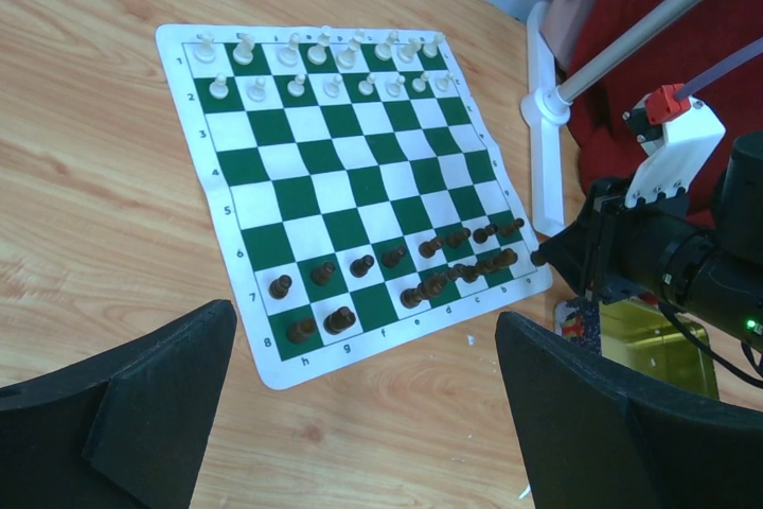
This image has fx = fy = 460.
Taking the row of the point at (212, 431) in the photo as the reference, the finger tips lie above it.
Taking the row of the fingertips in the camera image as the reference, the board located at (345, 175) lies above it.
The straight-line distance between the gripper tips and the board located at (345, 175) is 298 millimeters.
